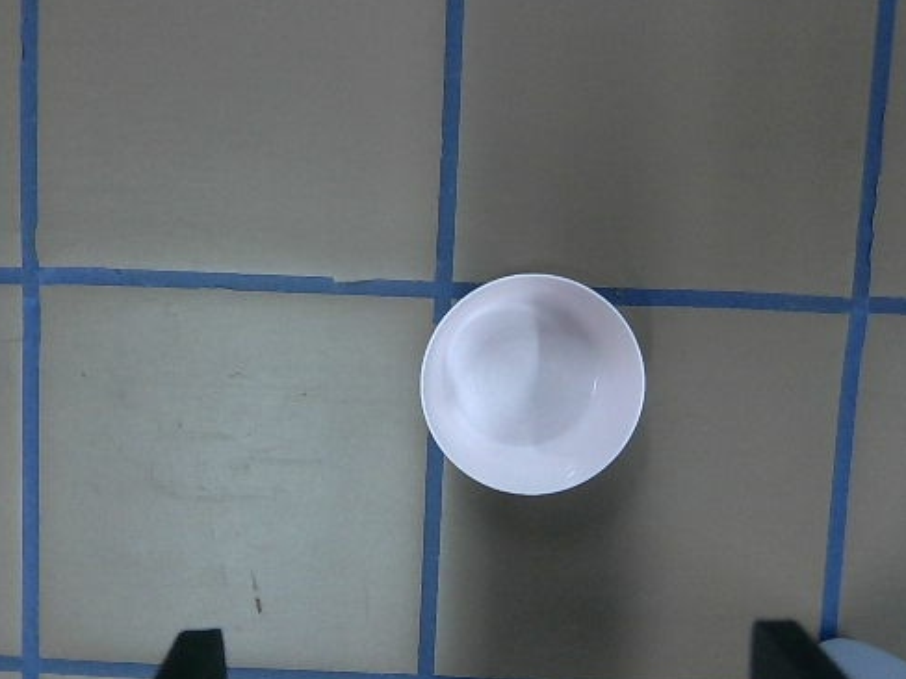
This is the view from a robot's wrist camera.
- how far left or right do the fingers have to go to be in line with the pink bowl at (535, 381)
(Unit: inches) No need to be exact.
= 2 to the right
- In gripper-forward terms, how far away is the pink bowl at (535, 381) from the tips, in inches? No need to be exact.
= 13
